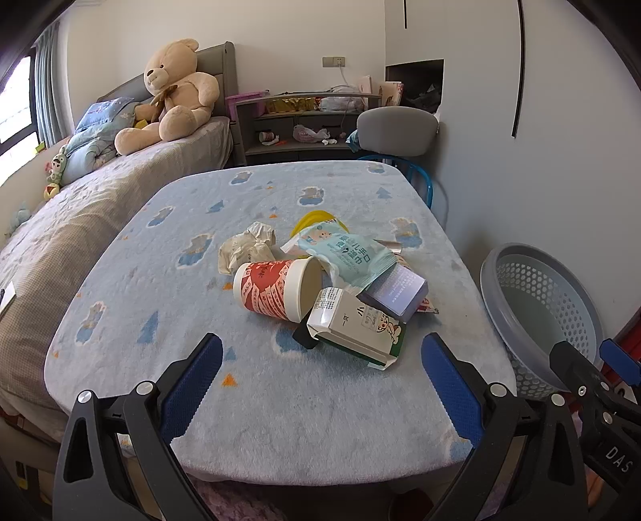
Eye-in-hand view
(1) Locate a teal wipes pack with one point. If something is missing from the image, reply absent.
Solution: <345, 253>
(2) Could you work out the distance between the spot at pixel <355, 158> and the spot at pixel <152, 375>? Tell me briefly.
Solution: Approximately 136.1 cm.
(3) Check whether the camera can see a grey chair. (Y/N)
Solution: Y
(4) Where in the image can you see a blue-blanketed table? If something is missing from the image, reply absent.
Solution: <168, 313>
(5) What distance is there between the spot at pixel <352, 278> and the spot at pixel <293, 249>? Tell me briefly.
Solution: Close to 7.5 cm.
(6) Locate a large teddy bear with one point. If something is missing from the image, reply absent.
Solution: <172, 96>
